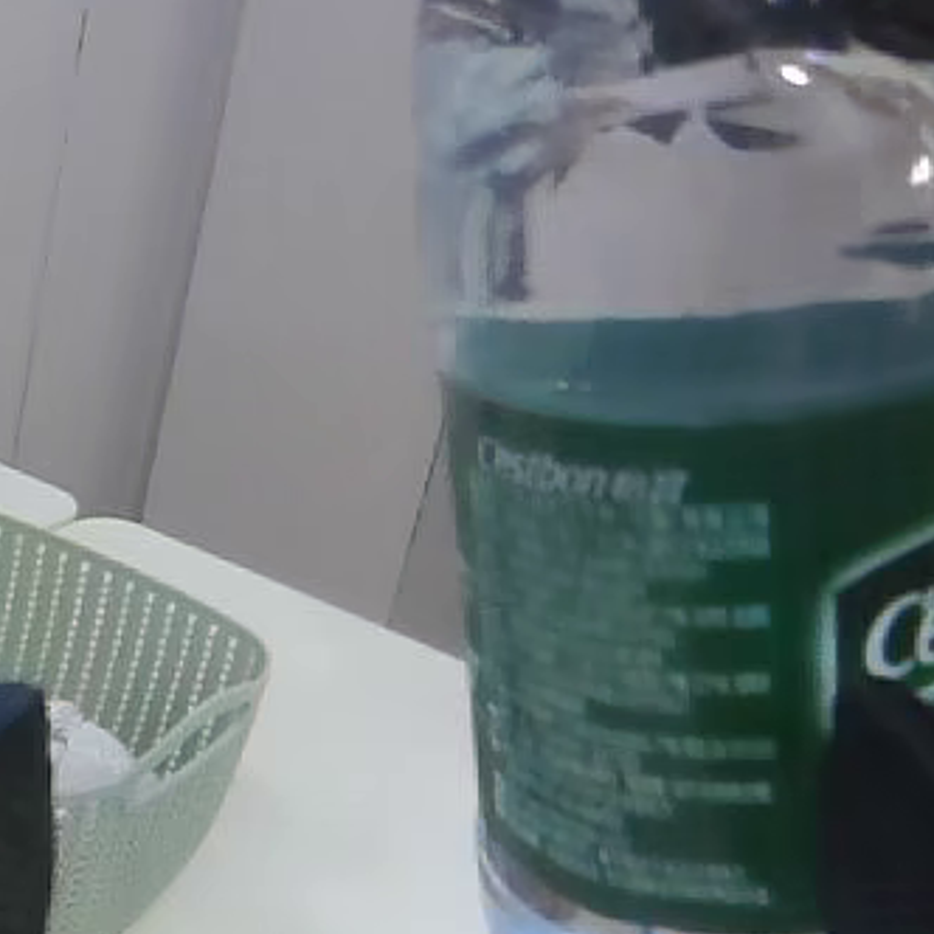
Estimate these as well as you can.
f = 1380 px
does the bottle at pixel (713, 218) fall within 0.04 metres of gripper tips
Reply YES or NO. NO
